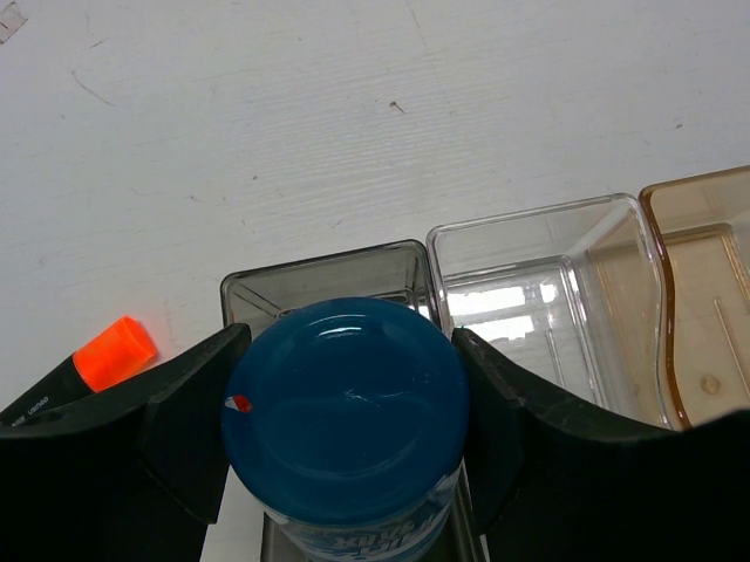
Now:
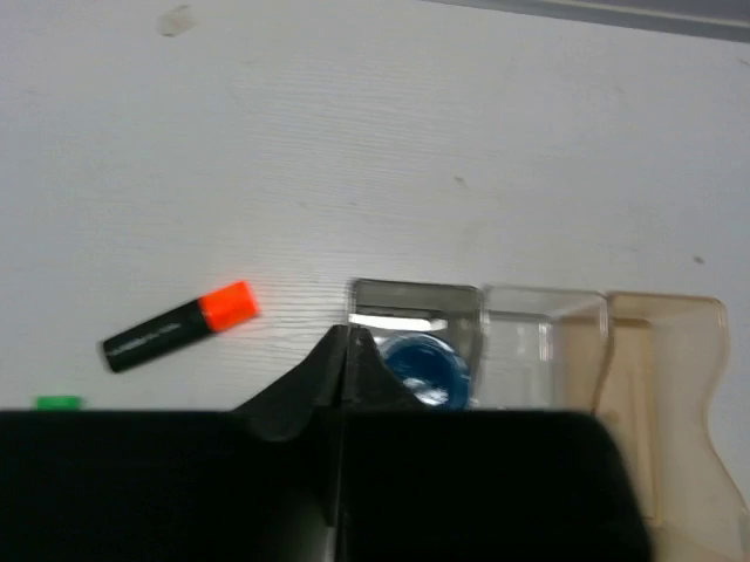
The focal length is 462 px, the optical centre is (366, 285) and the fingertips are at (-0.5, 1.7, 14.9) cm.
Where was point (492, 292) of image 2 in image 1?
[447, 238]
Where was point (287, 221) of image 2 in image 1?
[175, 225]
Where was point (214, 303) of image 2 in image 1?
[89, 357]
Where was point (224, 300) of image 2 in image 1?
[101, 349]
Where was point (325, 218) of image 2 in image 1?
[223, 207]
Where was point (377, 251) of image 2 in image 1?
[301, 231]
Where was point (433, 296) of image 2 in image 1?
[368, 271]
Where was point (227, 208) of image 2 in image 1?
[98, 231]
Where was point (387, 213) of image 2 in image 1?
[303, 178]
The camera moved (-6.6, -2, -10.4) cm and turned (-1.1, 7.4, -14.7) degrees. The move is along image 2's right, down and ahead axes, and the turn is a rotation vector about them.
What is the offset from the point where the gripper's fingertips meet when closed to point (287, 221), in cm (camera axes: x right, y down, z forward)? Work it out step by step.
Match in image 1: (175, 225)
Lens distortion: small
Without the rotation = (175, 225) rotated by (1.1, -7.4, 14.7) degrees = (125, 154)
Parallax in x = 125 − 287 = -162 px
Pixels from centre = 125 − 366 = -241 px
Depth = (focal length × move right − pixels from centre × move ahead) / parallax = (462 × (-6.6) − (-241) × (-10.4)) / (-162) = (-3049.2 − 2506.4) / (-162) = -5555.6 / (-162) = 34.3 cm
Right of the camera = (x − centre x) × depth / focal length = (287 − 366) × 34.3 / 462 = -5.9 cm
Down from the camera = (y − centre y) × depth / focal length = (221 − 285) × 34.3 / 462 = -4.8 cm
Offset = (right, down, depth) − fingertips = (-5.9, -4.8, 34.3) − (-0.5, 1.7, 14.9) = (-5.4, -6.5, 19.4) cm
Would closing now pinch that exact spot? no
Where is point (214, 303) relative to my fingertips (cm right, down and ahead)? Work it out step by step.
Match in image 1: (89, 357)
Lens distortion: small
Without the rotation = (89, 357) rotated by (1.1, -7.4, 14.7) degrees = (-8, 267)
Parallax in x = -8 − 214 = -222 px
Pixels from centre = -8 − 366 = -374 px
Depth = (focal length × move right − pixels from centre × move ahead) / parallax = (462 × (-6.6) − (-374) × (-10.4)) / (-222) = (-3049.2 − 3889.6) / (-222) = -6938.8 / (-222) = 31.3 cm
Right of the camera = (x − centre x) × depth / focal length = (214 − 366) × 31.3 / 462 = -10.3 cm
Down from the camera = (y − centre y) × depth / focal length = (303 − 285) × 31.3 / 462 = 1.2 cm
Offset = (right, down, depth) − fingertips = (-10.3, 1.2, 31.3) − (-0.5, 1.7, 14.9) = (-9.8, -0.5, 16.4) cm
Would closing now pinch that exact spot? no
